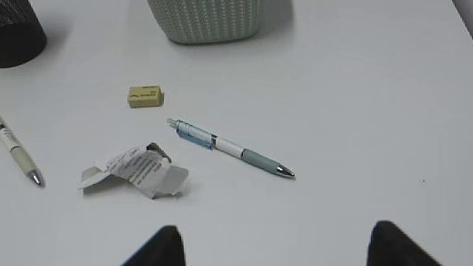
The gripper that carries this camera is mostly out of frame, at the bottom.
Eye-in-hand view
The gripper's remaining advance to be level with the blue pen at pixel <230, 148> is 304 mm.
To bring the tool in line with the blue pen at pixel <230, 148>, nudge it left.
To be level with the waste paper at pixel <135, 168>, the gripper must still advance 259 mm.
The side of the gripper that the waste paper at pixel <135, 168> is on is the left.
